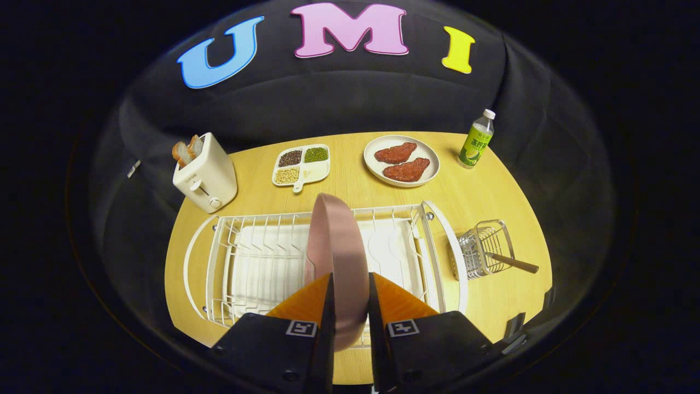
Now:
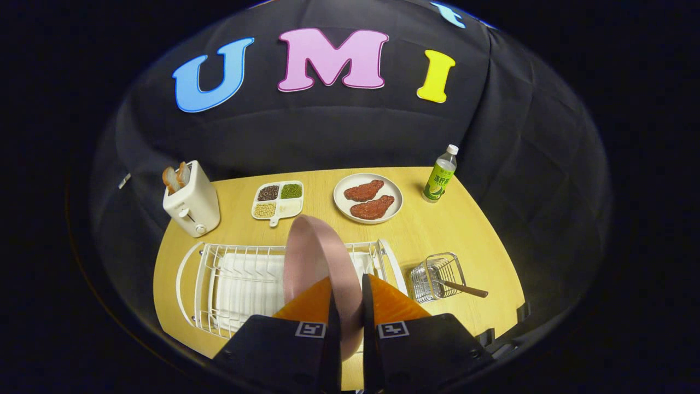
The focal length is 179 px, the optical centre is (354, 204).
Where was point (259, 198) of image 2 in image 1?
[280, 164]
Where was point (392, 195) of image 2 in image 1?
[427, 157]
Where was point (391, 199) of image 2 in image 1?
[427, 162]
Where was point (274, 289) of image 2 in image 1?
[298, 266]
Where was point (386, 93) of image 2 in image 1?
[411, 61]
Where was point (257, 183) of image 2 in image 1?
[277, 149]
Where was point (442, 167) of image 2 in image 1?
[479, 131]
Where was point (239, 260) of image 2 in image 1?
[259, 233]
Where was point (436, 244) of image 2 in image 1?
[475, 212]
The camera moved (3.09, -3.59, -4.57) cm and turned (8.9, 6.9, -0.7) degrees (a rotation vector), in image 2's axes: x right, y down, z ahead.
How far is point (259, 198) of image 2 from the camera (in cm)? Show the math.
In image 1: (280, 164)
Lens distortion: too large to triangulate
Depth ≈ 49.0 cm
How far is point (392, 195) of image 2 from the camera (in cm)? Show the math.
In image 1: (427, 157)
Lens distortion: too large to triangulate
Depth ≈ 53.6 cm
